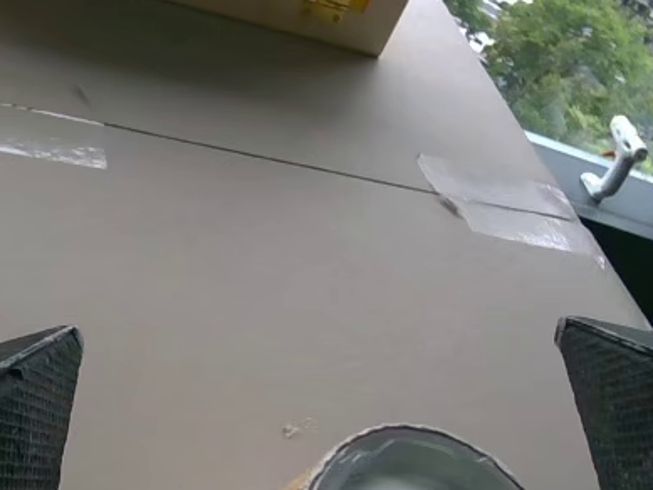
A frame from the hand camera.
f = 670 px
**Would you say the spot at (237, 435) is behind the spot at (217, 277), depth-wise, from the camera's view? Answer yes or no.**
no

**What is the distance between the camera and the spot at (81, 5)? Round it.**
roughly 35 cm

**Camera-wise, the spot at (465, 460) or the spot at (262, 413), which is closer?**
the spot at (465, 460)

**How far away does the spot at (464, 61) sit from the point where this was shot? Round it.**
roughly 51 cm

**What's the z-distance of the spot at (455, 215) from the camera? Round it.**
roughly 35 cm

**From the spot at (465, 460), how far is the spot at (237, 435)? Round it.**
roughly 9 cm

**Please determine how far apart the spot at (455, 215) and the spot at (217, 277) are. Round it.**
roughly 15 cm

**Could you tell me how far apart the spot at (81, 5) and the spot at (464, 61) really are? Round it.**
roughly 29 cm

